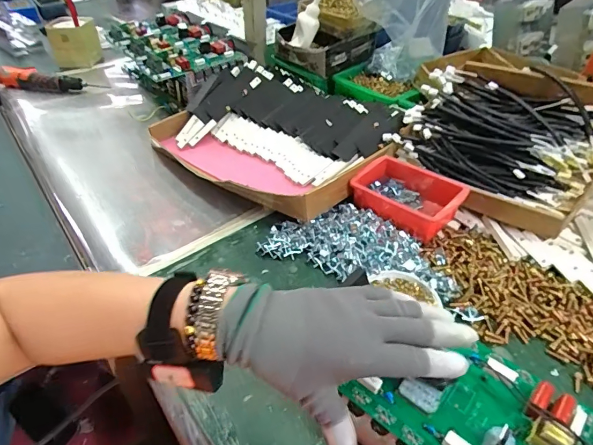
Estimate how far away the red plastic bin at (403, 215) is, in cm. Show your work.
Opposite edges: (362, 168), (452, 219)
True size: about 15.7 cm
Apparent size = sqrt((452 - 362)^2 + (219 - 168)^2) = 103 px
Focal length: about 400 px
Distance from the camera = focal length * true size / apparent size = 400 * 15.7 / 103 = 61.0 cm
